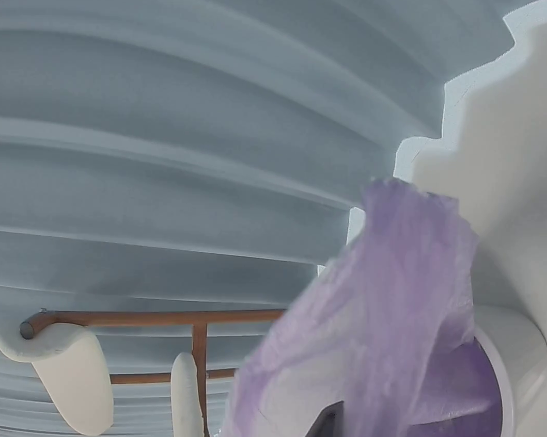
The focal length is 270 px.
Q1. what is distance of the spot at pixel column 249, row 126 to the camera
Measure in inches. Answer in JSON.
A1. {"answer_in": 18.1}

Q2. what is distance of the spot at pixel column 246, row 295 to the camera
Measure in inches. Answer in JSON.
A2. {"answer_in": 28.1}

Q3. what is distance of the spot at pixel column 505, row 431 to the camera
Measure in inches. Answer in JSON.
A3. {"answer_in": 4.2}

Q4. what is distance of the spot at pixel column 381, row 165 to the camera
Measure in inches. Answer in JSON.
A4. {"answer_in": 22.2}

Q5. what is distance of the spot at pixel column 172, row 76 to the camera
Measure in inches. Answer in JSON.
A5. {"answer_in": 16.3}

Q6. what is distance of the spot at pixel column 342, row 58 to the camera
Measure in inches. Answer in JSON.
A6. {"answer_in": 14.4}

